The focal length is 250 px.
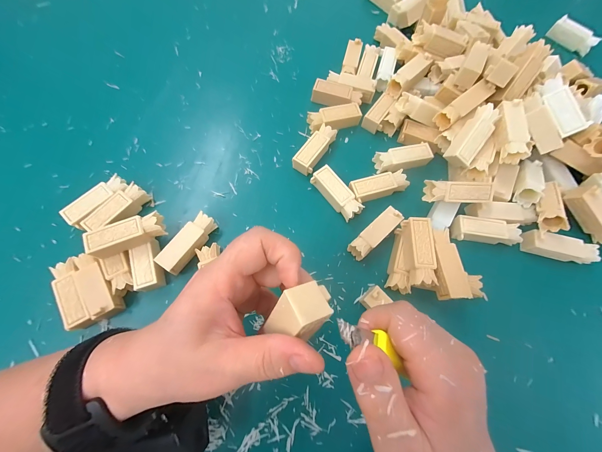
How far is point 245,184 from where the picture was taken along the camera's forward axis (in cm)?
28.2

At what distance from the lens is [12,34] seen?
13.52 inches

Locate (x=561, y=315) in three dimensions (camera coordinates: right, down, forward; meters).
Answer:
(0.256, 0.088, 0.248)

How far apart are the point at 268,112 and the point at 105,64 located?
232mm

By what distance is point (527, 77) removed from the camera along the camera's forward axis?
0.261 metres

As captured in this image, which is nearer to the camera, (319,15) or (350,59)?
(350,59)

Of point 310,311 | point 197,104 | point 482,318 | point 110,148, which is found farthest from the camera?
point 197,104

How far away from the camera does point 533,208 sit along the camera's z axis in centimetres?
26.0

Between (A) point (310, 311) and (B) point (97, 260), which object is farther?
(B) point (97, 260)

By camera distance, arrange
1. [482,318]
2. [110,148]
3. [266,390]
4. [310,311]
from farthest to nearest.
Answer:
[110,148]
[482,318]
[266,390]
[310,311]

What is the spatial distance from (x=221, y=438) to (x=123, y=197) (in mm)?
231

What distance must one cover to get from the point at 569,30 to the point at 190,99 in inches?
20.98

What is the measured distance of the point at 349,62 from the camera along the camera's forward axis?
324mm

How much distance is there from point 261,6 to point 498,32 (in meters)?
0.328

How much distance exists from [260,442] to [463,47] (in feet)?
1.506

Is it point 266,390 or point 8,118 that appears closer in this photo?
point 266,390

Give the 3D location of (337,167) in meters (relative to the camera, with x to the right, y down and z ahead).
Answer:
(0.042, -0.068, 0.294)

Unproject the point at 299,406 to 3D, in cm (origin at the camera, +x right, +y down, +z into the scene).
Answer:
(-0.2, 15.4, 21.6)

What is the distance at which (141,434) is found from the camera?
163mm

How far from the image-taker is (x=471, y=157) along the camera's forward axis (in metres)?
0.254

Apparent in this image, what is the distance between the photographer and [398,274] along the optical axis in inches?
9.42

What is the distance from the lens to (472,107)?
0.264 meters

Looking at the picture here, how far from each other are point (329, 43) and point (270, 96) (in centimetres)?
13.2
